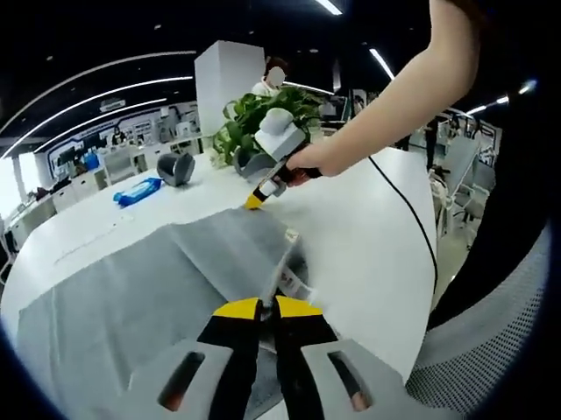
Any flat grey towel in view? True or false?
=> true
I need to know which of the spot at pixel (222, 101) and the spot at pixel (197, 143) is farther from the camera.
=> the spot at pixel (197, 143)
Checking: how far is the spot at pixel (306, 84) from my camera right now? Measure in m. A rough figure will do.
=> about 4.3 meters
